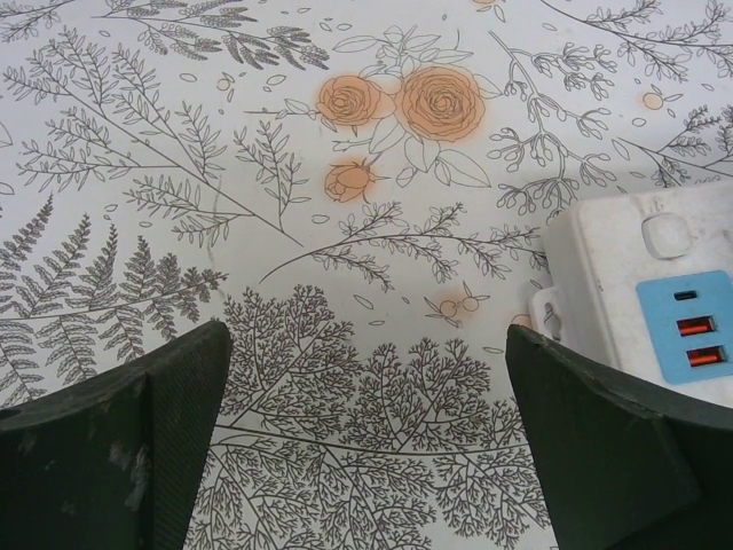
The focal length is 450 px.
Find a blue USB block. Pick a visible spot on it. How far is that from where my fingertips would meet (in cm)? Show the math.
Where the fingertips would meet: pixel (365, 332), depth: about 14.9 cm
Blue USB block: pixel (688, 308), depth: about 14.7 cm
Forward = object depth - fingertip depth = 14.7 - 14.9 = -0.2 cm
Right of the fingertips: about 10.7 cm
Down from the fingertips: about -0.8 cm
Distance = sqrt(forward^2 + right^2 + down^2) = sqrt((-0.2)^2 + 10.7^2 + (-0.8)^2) = 10.7 cm
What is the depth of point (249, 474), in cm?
16.1
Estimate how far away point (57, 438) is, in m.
0.07
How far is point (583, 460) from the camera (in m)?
0.10
